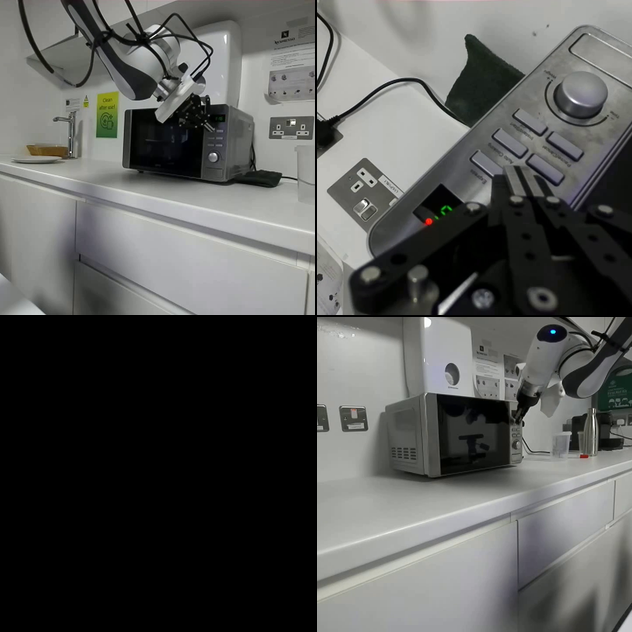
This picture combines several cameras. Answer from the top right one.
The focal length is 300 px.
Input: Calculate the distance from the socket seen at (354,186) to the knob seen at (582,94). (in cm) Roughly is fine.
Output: approximately 41 centimetres
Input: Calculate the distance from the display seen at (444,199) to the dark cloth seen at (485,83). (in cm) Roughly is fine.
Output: approximately 25 centimetres
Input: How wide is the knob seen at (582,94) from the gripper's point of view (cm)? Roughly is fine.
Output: approximately 3 centimetres
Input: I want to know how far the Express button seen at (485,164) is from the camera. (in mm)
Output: approximately 184 millimetres
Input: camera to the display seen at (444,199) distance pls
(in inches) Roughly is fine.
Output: approximately 7 inches
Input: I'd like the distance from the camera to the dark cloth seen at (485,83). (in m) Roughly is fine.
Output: approximately 0.39 metres
